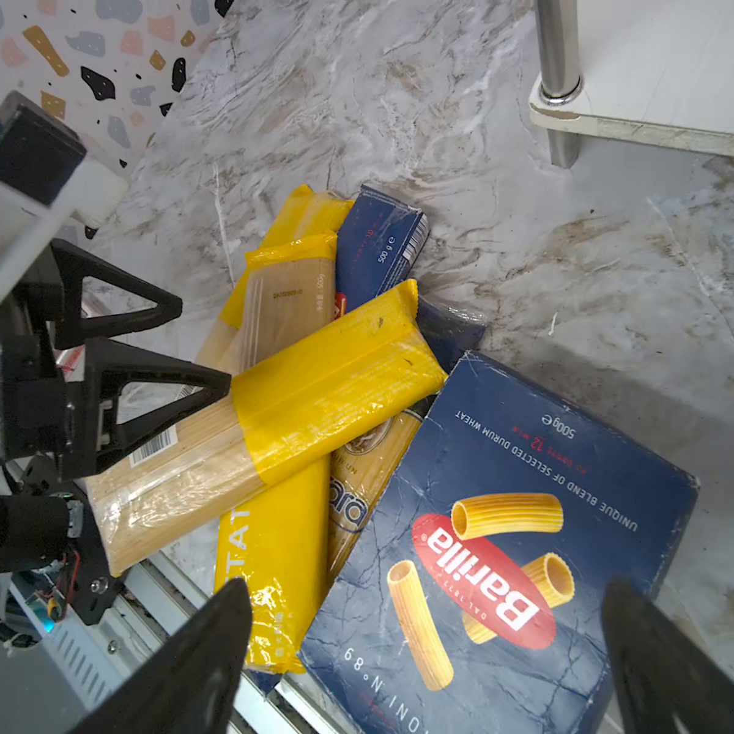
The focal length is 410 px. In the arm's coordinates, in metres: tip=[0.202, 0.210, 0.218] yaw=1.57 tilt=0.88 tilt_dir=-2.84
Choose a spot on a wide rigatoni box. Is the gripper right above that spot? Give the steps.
Wide rigatoni box: at (527, 506)
Where the gripper would land: (518, 564)
Error right in the image ≈ 0.006 m
Error up in the image ≈ 0.027 m
Image right, in the arm's axes = (cos(yaw), sin(yaw)) = (cos(1.57), sin(1.57)) = (0.001, 1.000)
Image up, in the arm's axes = (-sin(yaw), cos(yaw)) = (-1.000, 0.001)
Move = error right * image right + error up * image up = 0.006 * (0.001, 1.000) + 0.027 * (-1.000, 0.001) = (-0.027, 0.006) m
Target = tip + move = (0.202, 0.210) + (-0.027, 0.006) = (0.175, 0.216) m
Distance to move = sqrt((-0.027)^2 + 0.006^2) = 0.028 m
Lined up (within 0.02 m)? 0.028 >= 0.02, so no
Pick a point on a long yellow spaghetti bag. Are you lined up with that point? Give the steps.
Long yellow spaghetti bag: at (331, 386)
Where the gripper would land: (518, 564)
Error right in the image ≈ -0.125 m
Error up in the image ≈ 0.105 m
Image right, in the arm's axes = (cos(yaw), sin(yaw)) = (cos(1.57), sin(1.57)) = (0.001, 1.000)
Image up, in the arm's axes = (-sin(yaw), cos(yaw)) = (-1.000, 0.001)
Move = error right * image right + error up * image up = -0.125 * (0.001, 1.000) + 0.105 * (-1.000, 0.001) = (-0.105, -0.125) m
Target = tip + move = (0.202, 0.210) + (-0.105, -0.125) = (0.097, 0.085) m
Distance to move = sqrt((-0.105)^2 + (-0.125)^2) = 0.163 m
Lined up (within 0.02 m)? 0.163 >= 0.02, so no
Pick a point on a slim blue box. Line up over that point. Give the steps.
Slim blue box: at (384, 227)
Where the gripper would land: (518, 564)
Error right in the image ≈ -0.102 m
Error up in the image ≈ 0.244 m
Image right, in the arm's axes = (cos(yaw), sin(yaw)) = (cos(1.57), sin(1.57)) = (0.001, 1.000)
Image up, in the arm's axes = (-sin(yaw), cos(yaw)) = (-1.000, 0.001)
Move = error right * image right + error up * image up = -0.102 * (0.001, 1.000) + 0.244 * (-1.000, 0.001) = (-0.244, -0.102) m
Target = tip + move = (0.202, 0.210) + (-0.244, -0.102) = (-0.042, 0.108) m
Distance to move = sqrt((-0.244)^2 + (-0.102)^2) = 0.264 m
Lined up already (within 0.02 m)? 0.264 >= 0.02, so no
